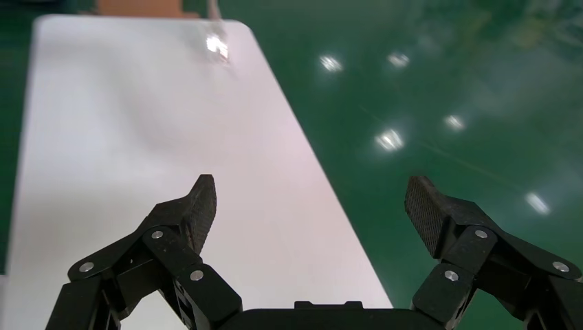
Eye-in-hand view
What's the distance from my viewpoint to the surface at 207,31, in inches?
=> 34.7
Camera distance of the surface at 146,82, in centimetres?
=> 72.7
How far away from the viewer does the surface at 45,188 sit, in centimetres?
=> 53.7
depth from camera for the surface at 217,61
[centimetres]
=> 82.3
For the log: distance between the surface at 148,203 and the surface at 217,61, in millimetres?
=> 448
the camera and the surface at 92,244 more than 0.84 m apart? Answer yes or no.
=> no
